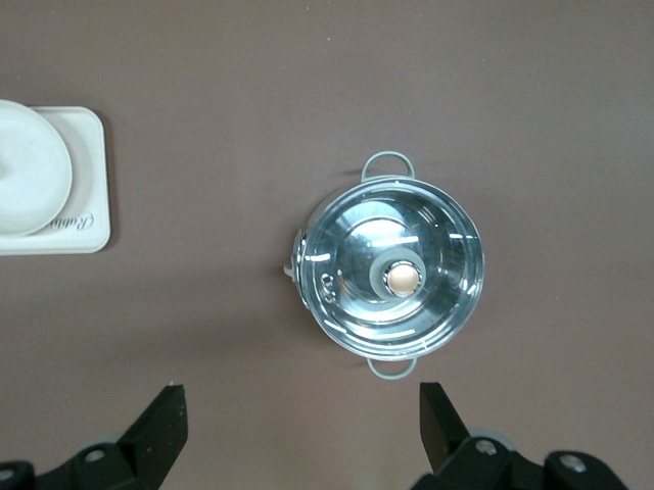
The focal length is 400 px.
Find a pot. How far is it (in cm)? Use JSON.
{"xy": [393, 267], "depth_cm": 46.9}
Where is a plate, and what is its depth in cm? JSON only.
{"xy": [31, 179], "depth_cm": 59.7}
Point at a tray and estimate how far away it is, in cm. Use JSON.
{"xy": [90, 218], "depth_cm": 60.8}
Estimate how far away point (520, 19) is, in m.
0.62
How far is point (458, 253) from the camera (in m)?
0.56
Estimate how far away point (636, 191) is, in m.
0.66
